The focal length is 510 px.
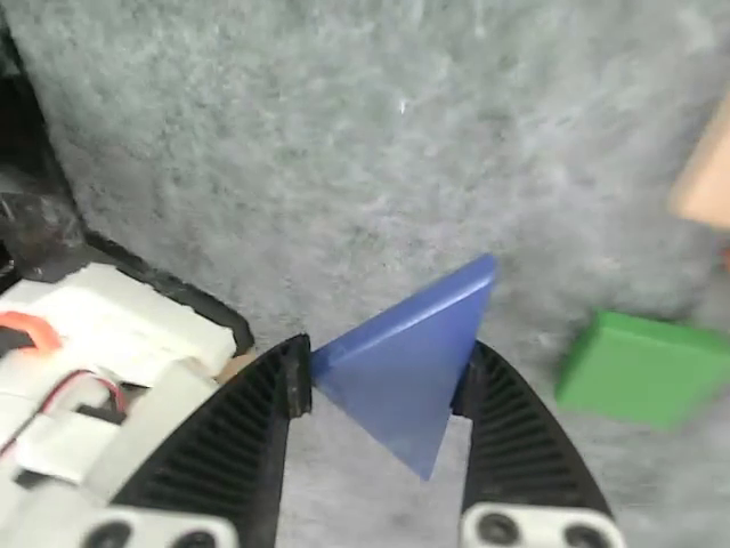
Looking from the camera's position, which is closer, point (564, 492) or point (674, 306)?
point (564, 492)

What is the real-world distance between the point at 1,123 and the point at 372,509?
212 mm

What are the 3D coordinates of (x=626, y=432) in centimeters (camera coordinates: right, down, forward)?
(8.4, 5.3, 17.3)

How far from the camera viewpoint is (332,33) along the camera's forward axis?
117 millimetres

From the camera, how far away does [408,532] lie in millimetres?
249

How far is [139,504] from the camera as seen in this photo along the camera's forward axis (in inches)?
3.01

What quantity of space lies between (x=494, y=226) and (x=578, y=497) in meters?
0.074

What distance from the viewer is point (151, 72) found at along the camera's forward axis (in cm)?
13.3

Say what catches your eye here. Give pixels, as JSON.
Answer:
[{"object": "blue triangle", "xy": [399, 365]}]

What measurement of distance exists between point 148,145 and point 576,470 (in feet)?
0.443

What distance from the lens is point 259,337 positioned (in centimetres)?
18.9

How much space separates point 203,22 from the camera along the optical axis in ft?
0.400

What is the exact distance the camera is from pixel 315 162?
0.138m

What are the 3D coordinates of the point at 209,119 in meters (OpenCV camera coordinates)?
(-0.045, -0.041, 0.138)

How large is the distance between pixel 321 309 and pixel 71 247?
3.37 inches

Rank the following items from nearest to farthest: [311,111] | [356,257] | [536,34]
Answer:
1. [536,34]
2. [311,111]
3. [356,257]

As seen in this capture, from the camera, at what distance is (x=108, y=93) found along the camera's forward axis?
0.459ft

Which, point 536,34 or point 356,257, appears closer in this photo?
point 536,34
